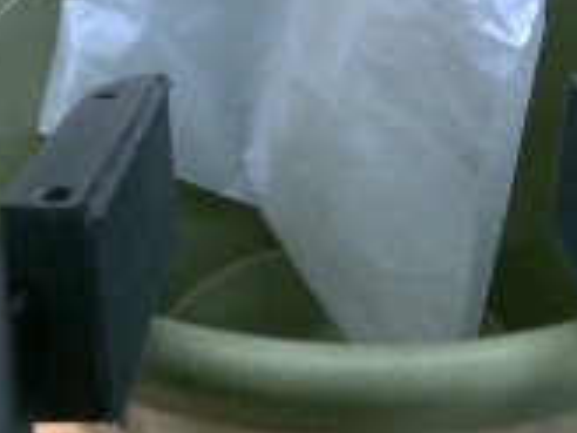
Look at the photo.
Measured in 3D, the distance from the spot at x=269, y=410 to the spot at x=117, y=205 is 3.2 cm.
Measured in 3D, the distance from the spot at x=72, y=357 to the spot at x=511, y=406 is 6.1 cm.
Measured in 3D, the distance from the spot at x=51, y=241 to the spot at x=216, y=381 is 2.8 cm.
